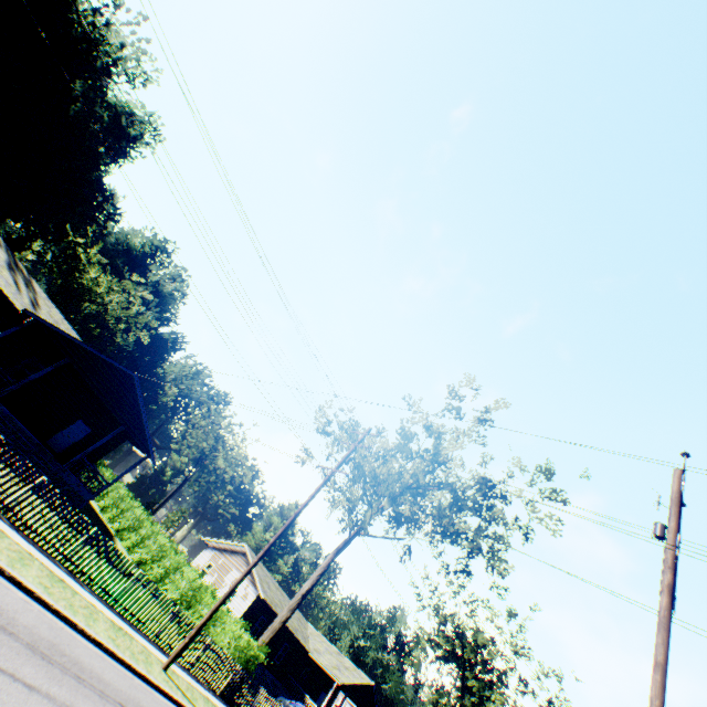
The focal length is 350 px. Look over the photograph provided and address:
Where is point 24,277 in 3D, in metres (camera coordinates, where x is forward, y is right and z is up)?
(24.39, -22.68, 5.22)

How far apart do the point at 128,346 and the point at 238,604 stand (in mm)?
46229

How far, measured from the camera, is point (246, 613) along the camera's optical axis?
30984 mm

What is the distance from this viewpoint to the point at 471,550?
72.8 feet

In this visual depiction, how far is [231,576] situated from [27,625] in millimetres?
32189

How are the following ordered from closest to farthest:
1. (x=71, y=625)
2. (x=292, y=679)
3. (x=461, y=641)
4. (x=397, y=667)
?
(x=71, y=625) < (x=292, y=679) < (x=461, y=641) < (x=397, y=667)

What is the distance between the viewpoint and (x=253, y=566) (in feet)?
45.5

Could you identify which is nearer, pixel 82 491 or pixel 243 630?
pixel 243 630

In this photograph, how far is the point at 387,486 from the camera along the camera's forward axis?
69.8 ft

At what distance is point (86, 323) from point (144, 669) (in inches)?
2549

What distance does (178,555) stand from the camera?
23.5 metres

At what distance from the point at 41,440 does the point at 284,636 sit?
2819 centimetres

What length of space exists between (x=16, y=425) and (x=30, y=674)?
56.6ft

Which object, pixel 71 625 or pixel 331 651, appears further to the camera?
pixel 331 651

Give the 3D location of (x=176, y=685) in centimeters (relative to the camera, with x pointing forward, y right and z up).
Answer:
(1153, -578, -1083)

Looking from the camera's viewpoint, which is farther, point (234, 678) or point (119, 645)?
point (234, 678)

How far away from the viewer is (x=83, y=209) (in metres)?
51.9

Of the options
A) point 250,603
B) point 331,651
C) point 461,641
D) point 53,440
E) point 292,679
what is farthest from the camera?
point 461,641

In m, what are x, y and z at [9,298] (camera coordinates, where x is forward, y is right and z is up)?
(20.47, -19.93, 3.17)

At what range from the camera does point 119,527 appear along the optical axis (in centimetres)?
2798

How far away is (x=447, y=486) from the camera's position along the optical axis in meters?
25.5

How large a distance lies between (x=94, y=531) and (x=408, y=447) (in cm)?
1445

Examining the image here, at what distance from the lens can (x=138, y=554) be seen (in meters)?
24.5
